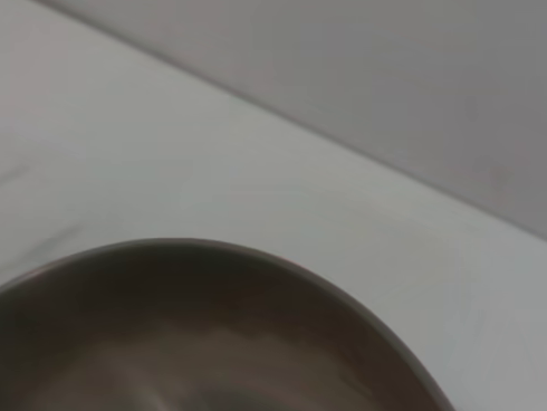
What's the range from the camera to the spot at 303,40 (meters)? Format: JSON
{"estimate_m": 0.405}
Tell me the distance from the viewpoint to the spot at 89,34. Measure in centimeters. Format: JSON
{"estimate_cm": 54.0}
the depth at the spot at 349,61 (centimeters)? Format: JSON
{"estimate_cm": 39.4}
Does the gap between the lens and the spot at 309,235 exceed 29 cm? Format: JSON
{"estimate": true}
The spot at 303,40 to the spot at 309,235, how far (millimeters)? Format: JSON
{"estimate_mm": 116}
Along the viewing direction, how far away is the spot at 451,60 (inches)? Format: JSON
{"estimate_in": 13.9}
